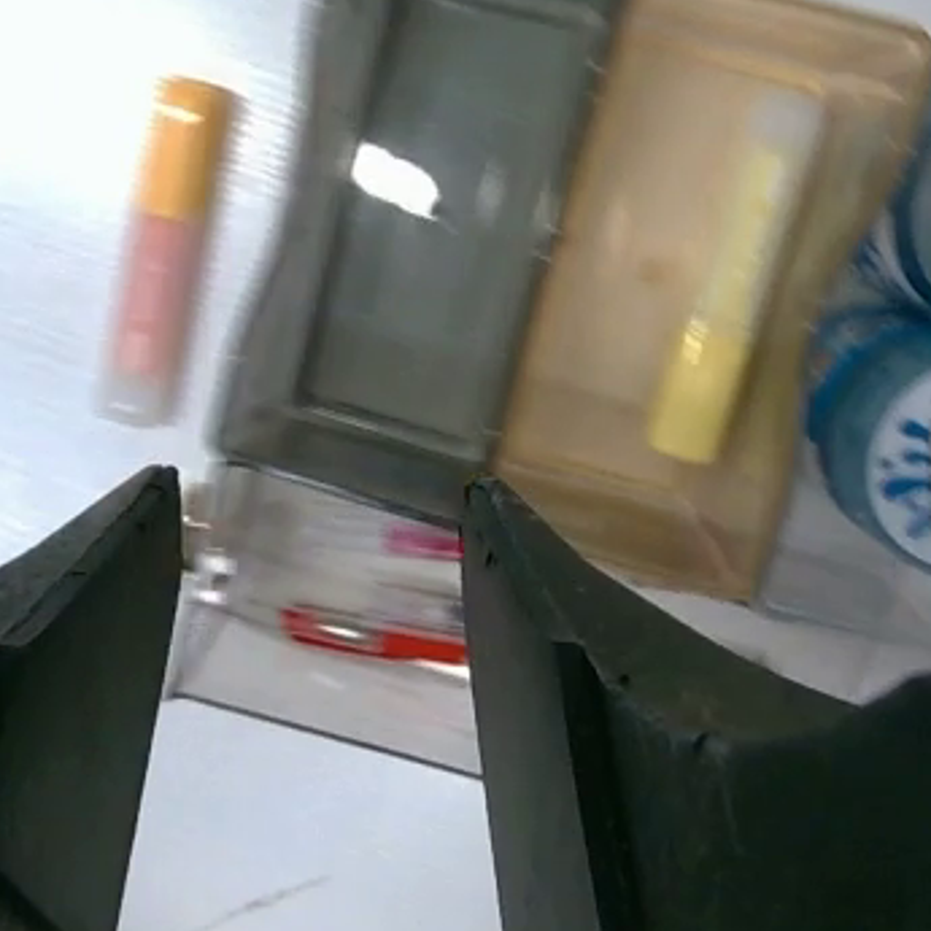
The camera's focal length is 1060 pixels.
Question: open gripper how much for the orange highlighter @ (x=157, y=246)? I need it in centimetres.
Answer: Approximately 2.8 cm.

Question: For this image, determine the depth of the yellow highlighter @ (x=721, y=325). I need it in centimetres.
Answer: About 32.9 cm.

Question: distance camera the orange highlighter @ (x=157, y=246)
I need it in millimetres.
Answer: That's 350 mm.

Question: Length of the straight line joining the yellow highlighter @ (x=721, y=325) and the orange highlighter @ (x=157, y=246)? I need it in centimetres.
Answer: I'd say 18.2 cm.

